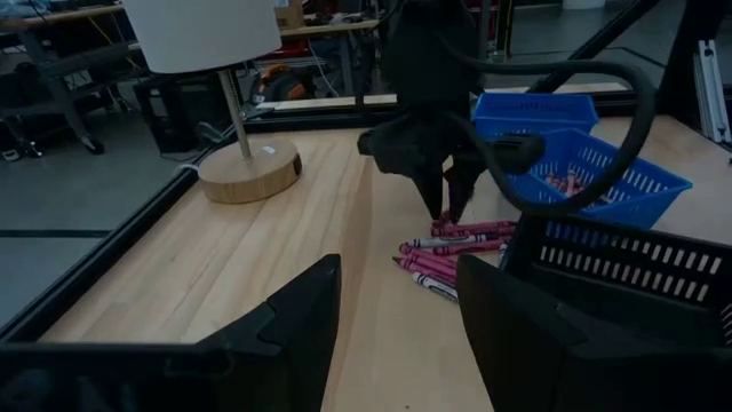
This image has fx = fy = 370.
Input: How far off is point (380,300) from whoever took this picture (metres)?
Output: 0.319 m
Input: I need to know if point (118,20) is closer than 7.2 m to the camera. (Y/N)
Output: Y
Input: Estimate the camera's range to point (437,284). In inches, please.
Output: 12.6 in
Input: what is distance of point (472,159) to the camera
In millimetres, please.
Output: 335 mm
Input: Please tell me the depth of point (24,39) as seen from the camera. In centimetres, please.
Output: 272.2 cm
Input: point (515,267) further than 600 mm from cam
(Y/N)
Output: N
